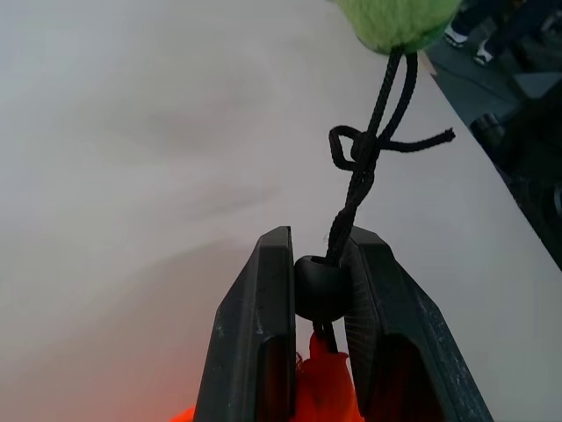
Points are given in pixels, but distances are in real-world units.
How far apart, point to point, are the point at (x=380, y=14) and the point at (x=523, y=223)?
146 millimeters or so.
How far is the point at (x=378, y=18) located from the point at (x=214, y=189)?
approx 76 millimeters
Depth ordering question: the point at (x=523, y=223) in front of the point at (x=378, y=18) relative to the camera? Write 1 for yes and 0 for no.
0
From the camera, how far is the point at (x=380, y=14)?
67 millimeters or so.
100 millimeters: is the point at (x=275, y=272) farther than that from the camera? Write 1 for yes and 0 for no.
0
